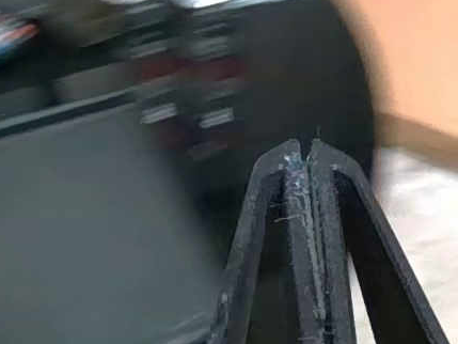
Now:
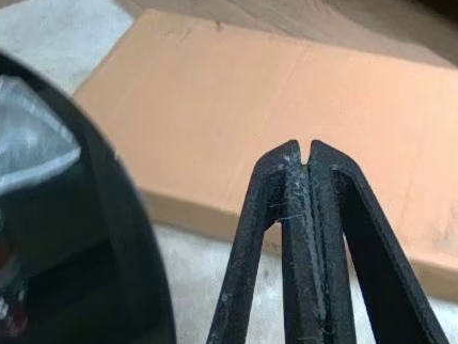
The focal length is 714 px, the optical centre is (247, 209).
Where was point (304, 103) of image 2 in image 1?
out of view
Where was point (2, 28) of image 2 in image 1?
out of view
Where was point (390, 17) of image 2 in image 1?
out of view
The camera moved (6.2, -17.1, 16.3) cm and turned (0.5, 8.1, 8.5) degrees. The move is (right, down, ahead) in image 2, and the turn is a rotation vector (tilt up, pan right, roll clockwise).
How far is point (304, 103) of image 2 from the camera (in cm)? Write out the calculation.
In image 1: out of view, so can't triangulate
Depth ≈ 120.4 cm
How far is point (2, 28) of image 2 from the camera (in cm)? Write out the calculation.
In image 1: out of view, so can't triangulate
Depth ≈ 154.1 cm
